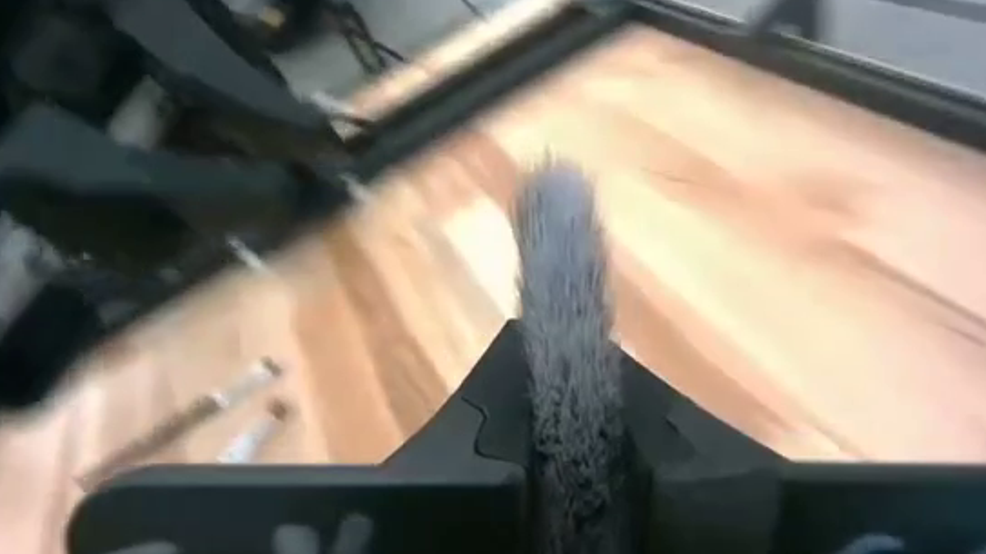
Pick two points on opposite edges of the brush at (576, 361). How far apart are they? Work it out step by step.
True size ≈ 1.3 cm
Edges: (528, 365), (620, 358)
Apparent size = sqrt((620 - 528)^2 + (365 - 358)^2) = 92 px
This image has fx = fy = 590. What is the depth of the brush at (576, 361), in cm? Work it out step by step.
Depth = focal length * true size / apparent size = 590 * 1.3 / 92 = 8.3 cm
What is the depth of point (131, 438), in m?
0.403
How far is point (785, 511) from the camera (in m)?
0.037
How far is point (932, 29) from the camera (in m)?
1.703
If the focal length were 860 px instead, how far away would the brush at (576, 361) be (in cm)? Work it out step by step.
Depth = focal length * true size / apparent size = 860 * 1.3 / 92 = 12.2 cm
